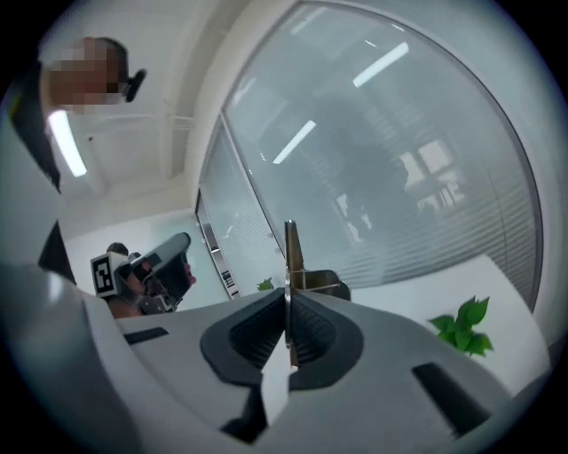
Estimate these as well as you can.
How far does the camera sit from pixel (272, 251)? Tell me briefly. It's roughly 32.1 in from the lens.
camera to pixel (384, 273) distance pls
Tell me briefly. Approximately 15.9 in.
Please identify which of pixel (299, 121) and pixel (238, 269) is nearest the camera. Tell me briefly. Pixel (299, 121).
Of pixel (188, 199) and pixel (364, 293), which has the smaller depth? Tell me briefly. Pixel (364, 293), it seems.
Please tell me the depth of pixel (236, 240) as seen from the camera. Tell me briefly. Roughly 46.1 in.
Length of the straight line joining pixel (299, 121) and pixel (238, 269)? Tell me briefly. It's about 52.7 in.
